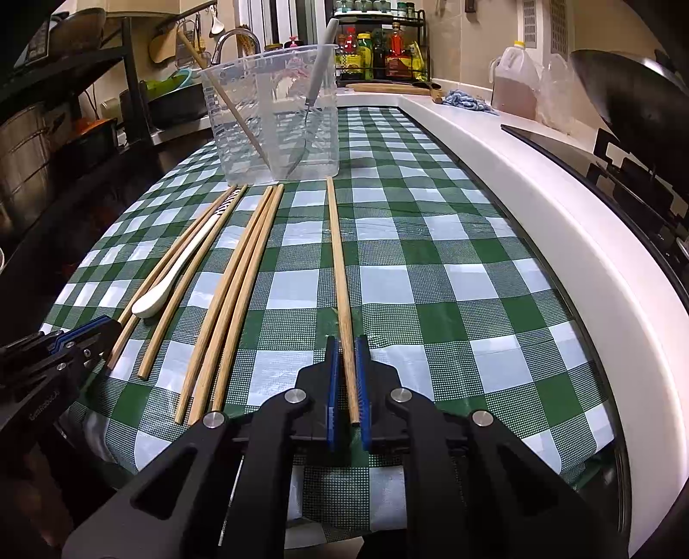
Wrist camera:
The camera is separated from point <359, 227> by 204 millimetres.
From the look of it, point <259, 231> is 205 millimetres from the camera.
The distance from the camera to point <396, 255> is 178 millimetres.
Seen from the camera, of point <528, 274> and point <339, 498> the further one is point <528, 274>.
The direct distance between point <528, 274> and point <409, 303> works out to 97 millimetres.
Measured from the camera, point <409, 303> is 149 millimetres away.
